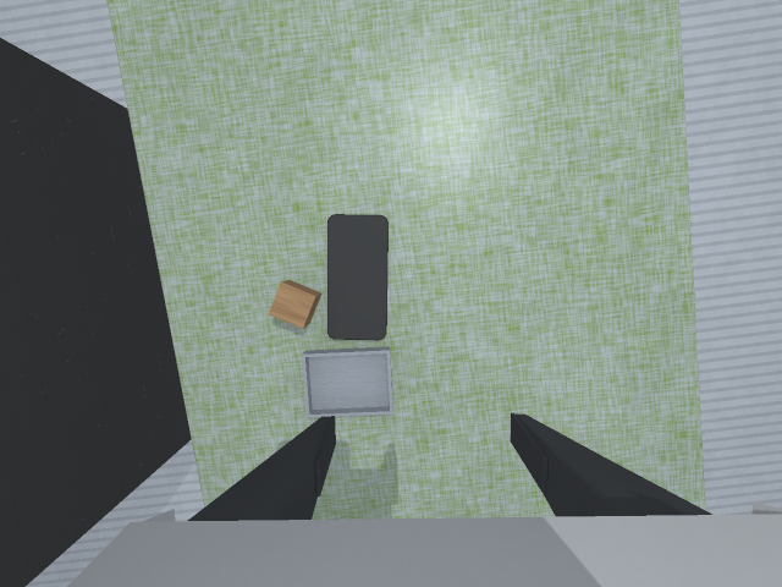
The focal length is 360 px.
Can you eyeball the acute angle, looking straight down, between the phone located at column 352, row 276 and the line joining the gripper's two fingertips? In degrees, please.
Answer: 88 degrees
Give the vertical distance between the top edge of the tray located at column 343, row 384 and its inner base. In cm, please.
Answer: 1.4 cm
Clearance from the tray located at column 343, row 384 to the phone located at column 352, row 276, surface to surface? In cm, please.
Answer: 0.9 cm
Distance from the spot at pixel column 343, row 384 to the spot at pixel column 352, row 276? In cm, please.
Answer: 12.8 cm
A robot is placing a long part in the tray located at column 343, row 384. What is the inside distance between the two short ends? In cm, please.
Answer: 9.3 cm
